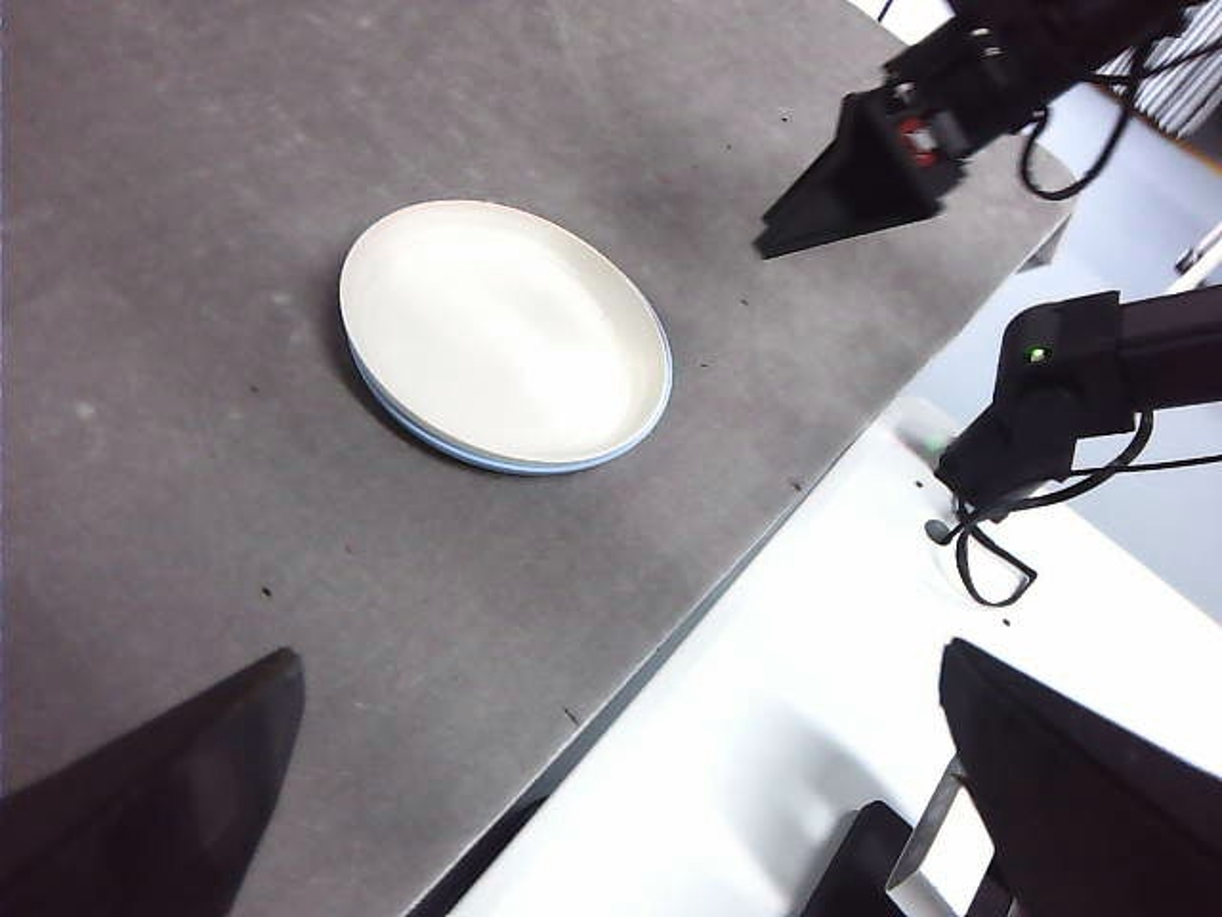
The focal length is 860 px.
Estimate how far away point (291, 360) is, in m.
0.49
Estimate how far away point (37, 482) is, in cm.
41.2
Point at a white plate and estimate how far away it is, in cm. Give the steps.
Location: (499, 335)
Opposite edges: (345, 260), (659, 417)
Span in pixels = sqrt((659 - 345)**2 + (417 - 260)**2) = 351 px
Real span ~ 20.7 cm
Distance from the camera = focal length * real span / span in pixels = 860 * 20.7 / 351 = 50.7 cm
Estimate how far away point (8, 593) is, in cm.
38.1
